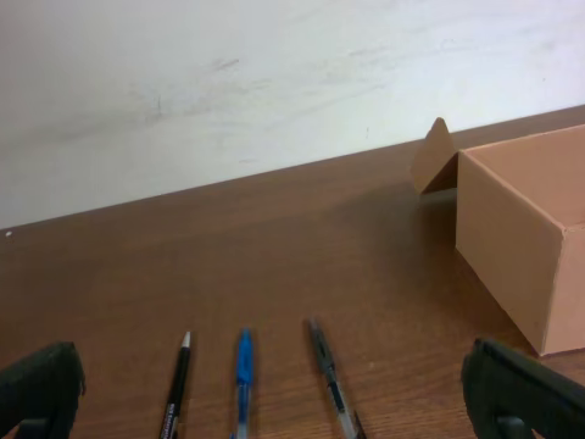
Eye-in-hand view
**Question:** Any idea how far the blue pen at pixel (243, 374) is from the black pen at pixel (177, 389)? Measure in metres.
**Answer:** 0.052 m

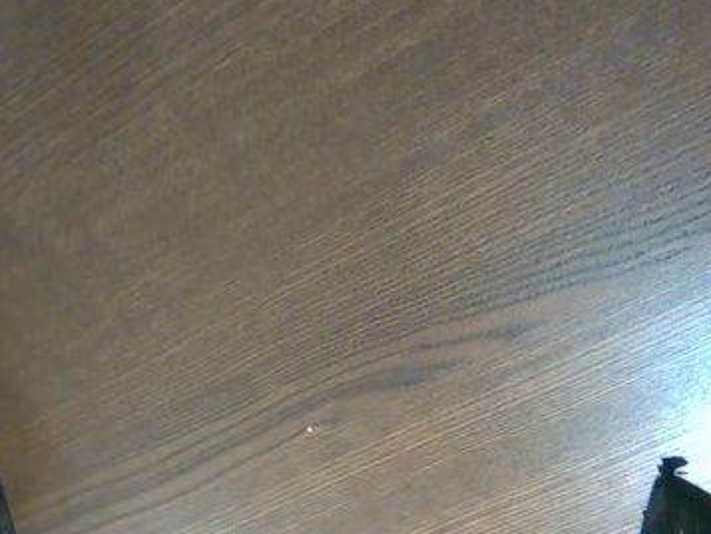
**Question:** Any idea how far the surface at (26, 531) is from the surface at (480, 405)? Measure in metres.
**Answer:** 0.252 m

